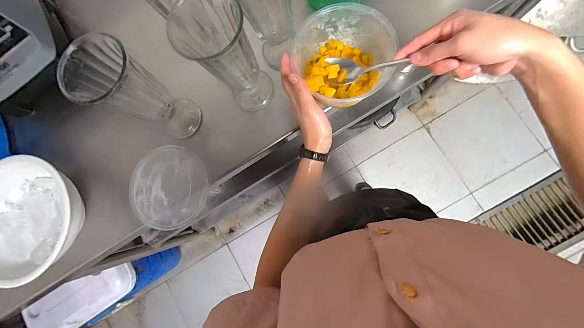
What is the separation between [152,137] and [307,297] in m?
0.548

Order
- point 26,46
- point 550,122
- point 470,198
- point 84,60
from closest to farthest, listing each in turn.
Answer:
point 550,122, point 84,60, point 26,46, point 470,198

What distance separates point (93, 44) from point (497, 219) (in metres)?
1.578

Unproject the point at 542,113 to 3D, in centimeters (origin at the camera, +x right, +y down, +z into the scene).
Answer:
(26.3, -5.3, 26.0)

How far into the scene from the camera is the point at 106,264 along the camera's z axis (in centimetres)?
70.9

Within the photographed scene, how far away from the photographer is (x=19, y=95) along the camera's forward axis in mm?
490

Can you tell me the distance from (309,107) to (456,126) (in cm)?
121.0

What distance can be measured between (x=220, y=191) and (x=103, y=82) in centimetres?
56.2

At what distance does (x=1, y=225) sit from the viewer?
420 mm

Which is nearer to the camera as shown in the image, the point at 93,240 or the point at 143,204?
the point at 143,204

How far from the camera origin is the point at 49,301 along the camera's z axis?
3.076 feet

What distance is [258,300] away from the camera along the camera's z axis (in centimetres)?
29.2

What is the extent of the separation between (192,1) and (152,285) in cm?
146.7

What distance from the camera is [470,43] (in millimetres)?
249

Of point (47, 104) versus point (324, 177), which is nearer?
point (47, 104)

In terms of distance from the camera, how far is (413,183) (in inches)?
49.23

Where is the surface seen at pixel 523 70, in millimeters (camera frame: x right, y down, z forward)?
(233, -94, 249)

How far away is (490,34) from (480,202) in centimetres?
125.0

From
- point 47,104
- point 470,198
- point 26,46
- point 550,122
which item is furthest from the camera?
point 470,198

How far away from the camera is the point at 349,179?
1.266 metres

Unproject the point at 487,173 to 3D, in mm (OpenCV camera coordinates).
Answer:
(947, 44, 1198)

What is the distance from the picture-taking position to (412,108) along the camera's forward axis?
127.1 cm
